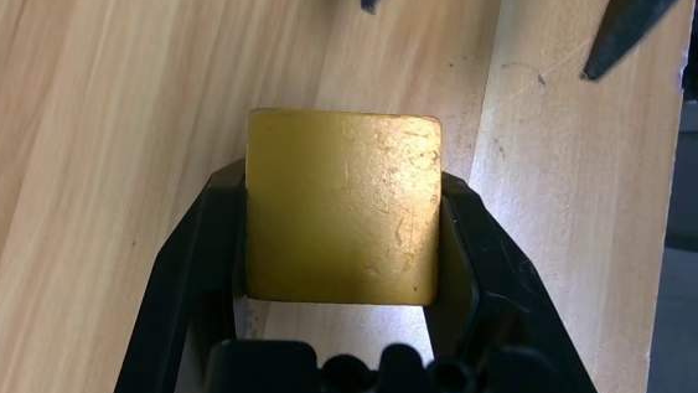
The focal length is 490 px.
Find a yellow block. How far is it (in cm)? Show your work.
Location: (341, 207)
Endpoints: (247, 205), (438, 210)
Span in pixels = √((438 - 247)² + (210 - 205)²) = 191 px
Physical span ≈ 3.9 cm
Depth = focal length × physical span / span in pixels = 490 × 3.9 / 191 = 10.0 cm
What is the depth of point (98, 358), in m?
0.23
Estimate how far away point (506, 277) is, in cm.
8.2
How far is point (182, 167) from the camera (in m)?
0.24
